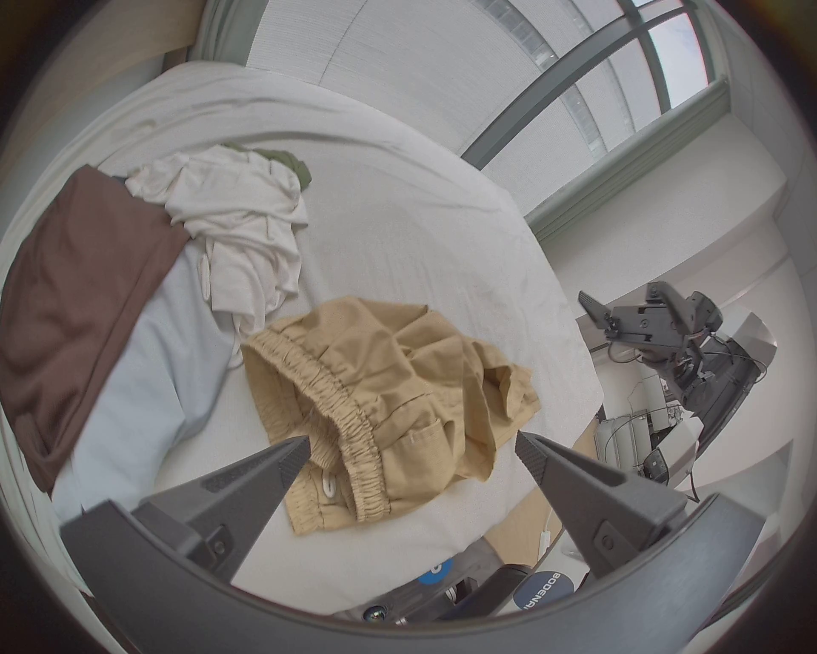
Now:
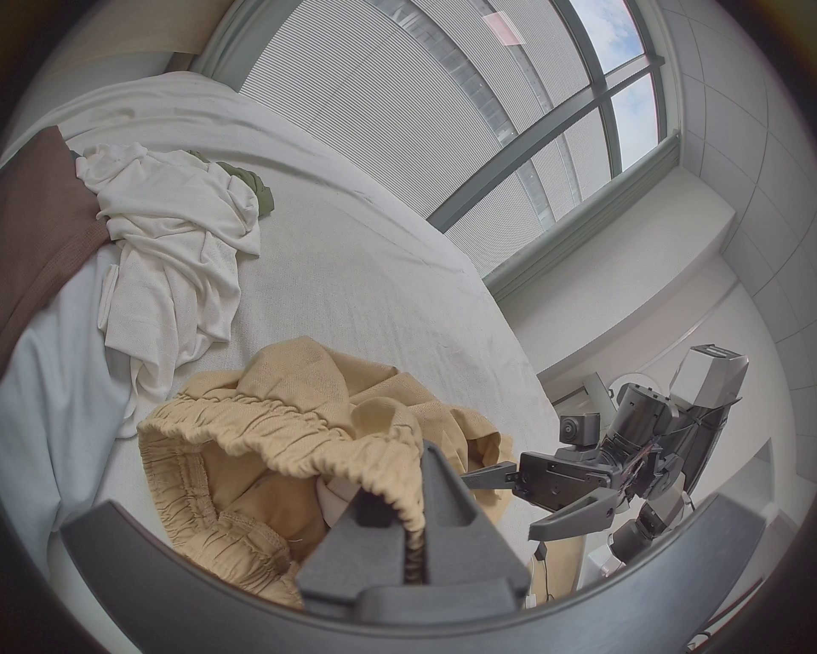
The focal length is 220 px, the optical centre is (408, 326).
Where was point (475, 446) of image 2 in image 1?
[494, 374]
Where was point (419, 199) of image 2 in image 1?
[454, 132]
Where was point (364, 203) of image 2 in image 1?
[393, 152]
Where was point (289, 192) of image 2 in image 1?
[320, 158]
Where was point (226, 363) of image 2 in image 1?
[297, 310]
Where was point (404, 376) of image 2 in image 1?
[433, 314]
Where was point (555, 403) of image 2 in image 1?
[596, 347]
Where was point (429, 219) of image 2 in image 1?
[466, 153]
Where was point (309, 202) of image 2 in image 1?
[340, 163]
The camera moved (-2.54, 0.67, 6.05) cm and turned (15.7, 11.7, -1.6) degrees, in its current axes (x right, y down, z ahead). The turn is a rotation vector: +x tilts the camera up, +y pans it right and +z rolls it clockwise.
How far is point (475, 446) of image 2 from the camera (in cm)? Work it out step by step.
Same point in image 1: (494, 374)
Lens distortion: too large to triangulate
Depth ~ 23.8 cm
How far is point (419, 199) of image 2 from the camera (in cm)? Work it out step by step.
Same point in image 1: (454, 132)
Lens distortion: too large to triangulate
Depth ~ 126.5 cm
